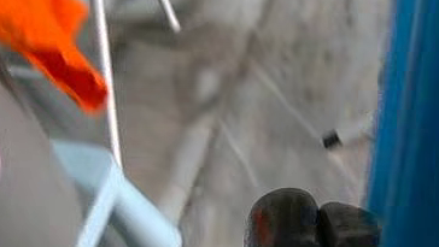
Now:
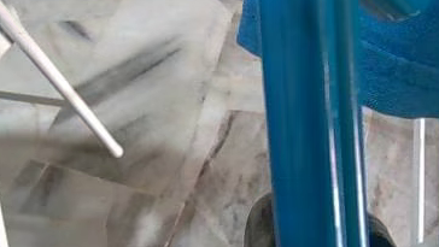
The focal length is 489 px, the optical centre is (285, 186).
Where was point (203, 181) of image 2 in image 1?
[252, 46]
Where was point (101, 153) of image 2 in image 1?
[159, 29]
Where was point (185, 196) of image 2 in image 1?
[238, 59]
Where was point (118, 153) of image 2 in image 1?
[176, 27]
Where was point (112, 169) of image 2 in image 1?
[170, 41]
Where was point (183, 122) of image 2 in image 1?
[229, 1]
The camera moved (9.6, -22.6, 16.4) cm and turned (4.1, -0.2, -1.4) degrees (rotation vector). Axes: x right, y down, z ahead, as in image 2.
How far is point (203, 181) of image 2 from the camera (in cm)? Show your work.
In image 1: (252, 46)
Lens distortion: small
Without the rotation = (252, 46) rotated by (-4.1, 0.2, 1.4) degrees = (257, 82)
Shift in y = 82 - 181 = -99 px
Pixels from centre = 82 - 186 = -104 px
Depth = (focal length * move down - pixels from centre * move ahead) / shift = (489 * (-22.6) - (-104) * 16.4) / (-99) = (-11051.4 - (-1705.6)) / (-99) = -9345.8 / (-99) = 94.4 cm
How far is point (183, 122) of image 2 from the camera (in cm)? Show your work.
In image 1: (229, 1)
Lens distortion: small
Without the rotation = (229, 1) rotated by (-4.1, 0.2, 1.4) degrees = (236, 39)
Shift in y = 39 - 122 = -83 px
Pixels from centre = 39 - 186 = -147 px
Depth = (focal length * move down - pixels from centre * move ahead) / shift = (489 * (-22.6) - (-147) * 16.4) / (-83) = (-11051.4 - (-2410.8)) / (-83) = -8640.6 / (-83) = 104.1 cm
